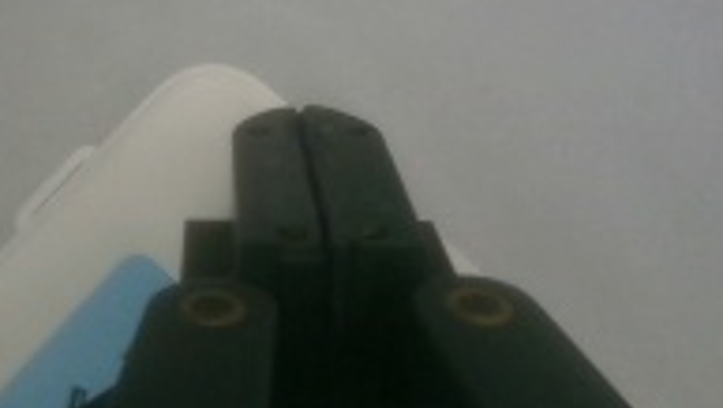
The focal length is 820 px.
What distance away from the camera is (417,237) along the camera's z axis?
83mm

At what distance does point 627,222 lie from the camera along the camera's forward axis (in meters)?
0.159

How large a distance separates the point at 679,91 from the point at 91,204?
11.1cm

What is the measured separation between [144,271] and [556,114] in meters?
0.084

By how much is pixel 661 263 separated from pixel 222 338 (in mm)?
111

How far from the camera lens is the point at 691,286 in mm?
159

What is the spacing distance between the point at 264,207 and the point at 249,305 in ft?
0.047

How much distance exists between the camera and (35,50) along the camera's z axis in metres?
0.149

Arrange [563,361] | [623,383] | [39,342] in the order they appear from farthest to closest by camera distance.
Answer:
[623,383] → [39,342] → [563,361]

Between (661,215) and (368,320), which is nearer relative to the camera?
(368,320)

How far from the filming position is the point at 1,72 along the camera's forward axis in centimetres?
14.8

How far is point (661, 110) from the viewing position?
16.2cm

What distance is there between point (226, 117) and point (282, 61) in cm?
3.5

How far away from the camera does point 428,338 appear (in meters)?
0.072

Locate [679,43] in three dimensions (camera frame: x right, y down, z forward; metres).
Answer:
(0.060, -0.031, 0.164)

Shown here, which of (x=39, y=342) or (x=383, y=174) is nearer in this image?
(x=383, y=174)

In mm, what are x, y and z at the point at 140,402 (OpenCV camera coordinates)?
(-16, 15, 60)

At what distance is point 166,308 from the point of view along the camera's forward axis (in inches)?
2.83

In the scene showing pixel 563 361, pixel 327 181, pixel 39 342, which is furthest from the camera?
pixel 39 342

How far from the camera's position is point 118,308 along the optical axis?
0.118 metres

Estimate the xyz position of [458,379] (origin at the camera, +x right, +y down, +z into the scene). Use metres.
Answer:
(0.007, 0.013, 0.067)

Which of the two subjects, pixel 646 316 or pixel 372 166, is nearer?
pixel 372 166
